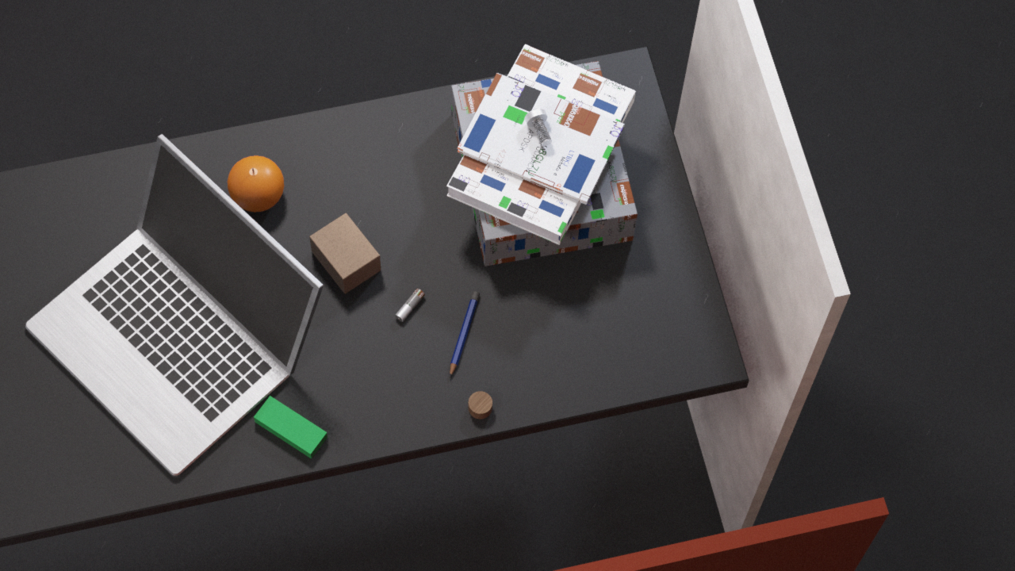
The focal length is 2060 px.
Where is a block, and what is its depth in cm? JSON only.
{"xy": [290, 427], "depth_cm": 274.8}
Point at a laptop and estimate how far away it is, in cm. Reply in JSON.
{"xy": [183, 317], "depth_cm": 281.7}
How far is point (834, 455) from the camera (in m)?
3.642
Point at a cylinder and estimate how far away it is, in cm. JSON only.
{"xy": [480, 404], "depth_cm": 276.6}
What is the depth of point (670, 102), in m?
3.931
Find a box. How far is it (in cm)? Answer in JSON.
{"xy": [345, 253], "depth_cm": 282.2}
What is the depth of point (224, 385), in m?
2.777
